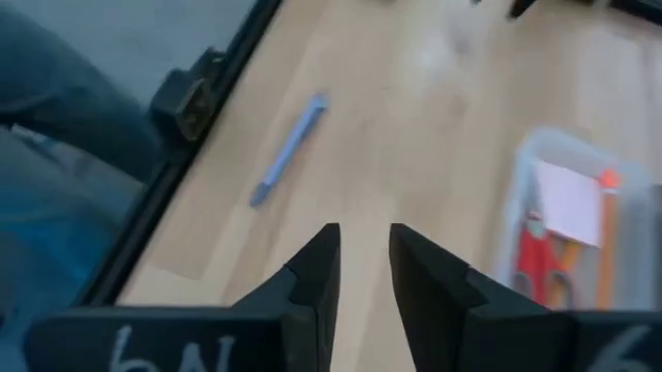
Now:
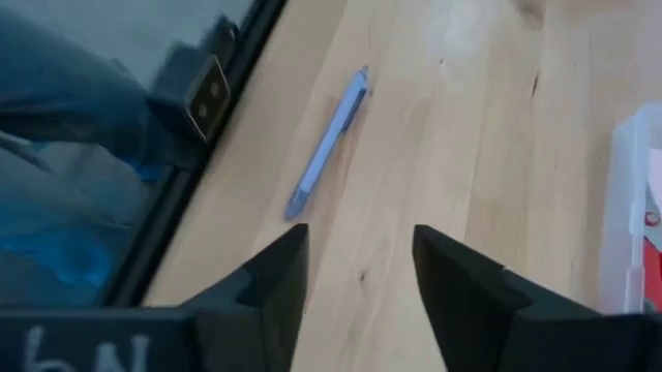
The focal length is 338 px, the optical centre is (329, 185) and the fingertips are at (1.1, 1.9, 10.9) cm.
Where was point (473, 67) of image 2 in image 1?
[412, 93]
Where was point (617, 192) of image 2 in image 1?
[512, 195]
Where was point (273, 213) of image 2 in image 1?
[241, 201]
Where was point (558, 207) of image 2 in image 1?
[468, 205]
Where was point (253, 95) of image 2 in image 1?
[231, 110]
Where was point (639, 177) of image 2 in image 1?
[524, 182]
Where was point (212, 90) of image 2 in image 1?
[199, 103]
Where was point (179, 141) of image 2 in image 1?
[171, 142]
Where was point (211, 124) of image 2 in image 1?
[198, 129]
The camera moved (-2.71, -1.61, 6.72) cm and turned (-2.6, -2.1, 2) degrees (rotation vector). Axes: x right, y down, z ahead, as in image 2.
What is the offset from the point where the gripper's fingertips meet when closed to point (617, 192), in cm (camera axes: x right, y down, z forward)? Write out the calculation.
Match in image 1: (512, 195)
Lens distortion: small
Without the rotation = (512, 195) rotated by (2.6, 2.1, -2) degrees = (528, 173)
Disparity in x = 528 - 617 = -89 px
Pixels from centre = 528 - 329 = 199 px
Depth = (focal length * move right - pixels from centre * move ahead) / disparity = (338 * (-2.71) - 199 * 6.72) / (-89) = (-915.98 - 1337.28) / (-89) = -2253.26 / (-89) = 25.3 cm
Right of the camera: about 21.8 cm
Down from the camera: about 0.6 cm
From the fingertips = (right, down, depth) - fingertips = (21.8, 0.6, 25.3) - (1.1, 1.9, 10.9) = (20.7, -1.3, 14.4) cm
Would closing now pinch that exact spot? no
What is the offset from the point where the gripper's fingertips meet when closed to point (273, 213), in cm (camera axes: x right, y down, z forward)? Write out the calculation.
Match in image 1: (241, 201)
Lens distortion: small
Without the rotation = (241, 201) rotated by (2.6, 2.1, -2) degrees = (255, 188)
Disparity in y = 188 - 213 = -25 px
Pixels from centre = 188 - 185 = 3 px
Depth = (focal length * move down - pixels from centre * move ahead) / disparity = (338 * (-1.61) - 3 * 6.72) / (-25) = (-544.18 - 20.16) / (-25) = -564.34 / (-25) = 22.6 cm
Right of the camera = (x - centre x) * depth / focal length = (273 - 329) * 22.6 / 338 = -3.7 cm
Down from the camera = (y - centre y) * depth / focal length = (213 - 185) * 22.6 / 338 = 1.9 cm
From the fingertips = (right, down, depth) - fingertips = (-3.7, 1.9, 22.6) - (1.1, 1.9, 10.9) = (-4.8, 0.0, 11.7) cm
Would closing now pinch that exact spot? no
